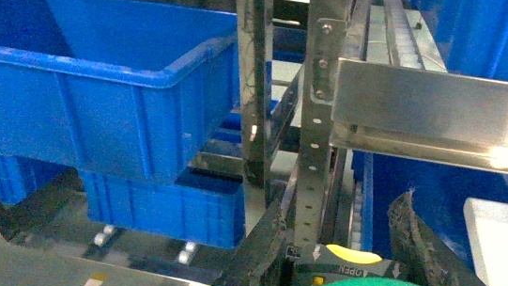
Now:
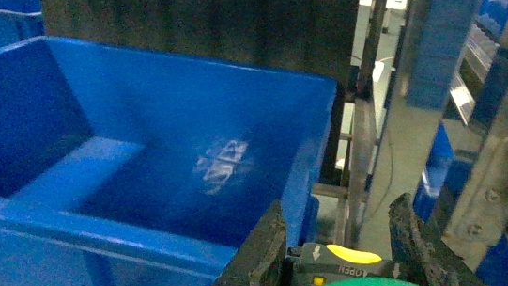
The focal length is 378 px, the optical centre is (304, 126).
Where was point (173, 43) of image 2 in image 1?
out of view
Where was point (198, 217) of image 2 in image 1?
hidden
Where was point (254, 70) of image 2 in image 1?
[196, 10]
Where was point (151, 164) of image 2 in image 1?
hidden
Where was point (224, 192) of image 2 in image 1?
hidden
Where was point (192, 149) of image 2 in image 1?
hidden
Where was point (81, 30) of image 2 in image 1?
out of view
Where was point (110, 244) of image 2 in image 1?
[75, 67]
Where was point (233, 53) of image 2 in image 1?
out of view
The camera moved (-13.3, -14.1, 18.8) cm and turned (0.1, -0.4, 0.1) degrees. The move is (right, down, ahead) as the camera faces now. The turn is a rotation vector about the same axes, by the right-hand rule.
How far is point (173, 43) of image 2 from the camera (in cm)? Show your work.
Same point in image 1: out of view, so can't triangulate
Depth by eye ~ 56.2 cm
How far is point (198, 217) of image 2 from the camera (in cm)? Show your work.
Same point in image 1: hidden, so can't triangulate
Depth by eye ~ 50.4 cm
